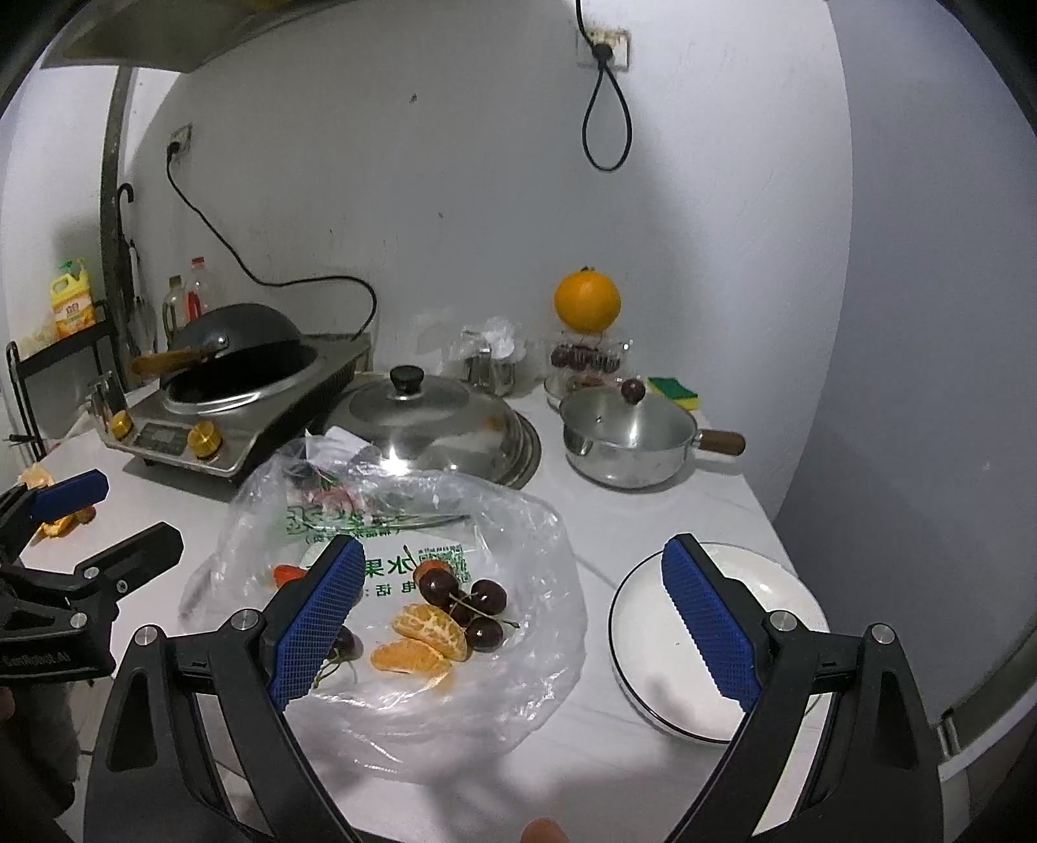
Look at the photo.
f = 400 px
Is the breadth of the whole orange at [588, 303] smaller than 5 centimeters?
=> no
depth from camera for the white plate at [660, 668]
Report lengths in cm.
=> ~22.7 centimeters
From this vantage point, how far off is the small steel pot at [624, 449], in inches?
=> ~15.7 inches
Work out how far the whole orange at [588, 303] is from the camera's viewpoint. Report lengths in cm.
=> ~51.3 centimeters
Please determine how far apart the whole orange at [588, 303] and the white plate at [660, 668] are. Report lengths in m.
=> ~0.439 meters
